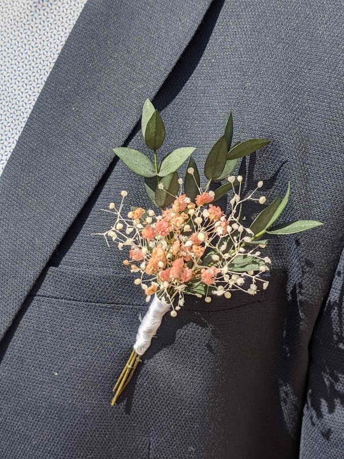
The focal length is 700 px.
The longest measurement of the boutonniere near [192, 229] is around 160 millimeters.
Width-wise, the flower cluster near [192, 247] comes in at 84 millimeters.
The camera sees the flower cluster near [192, 247] at a depth of 352 millimeters.
Measured across, the boutonniere near [192, 229] comes to 108 millimeters.
The white ribbon wrap near [150, 324] is approximately 9 millimeters in width.
At full length, the white ribbon wrap near [150, 324] measures close to 30 millimeters.
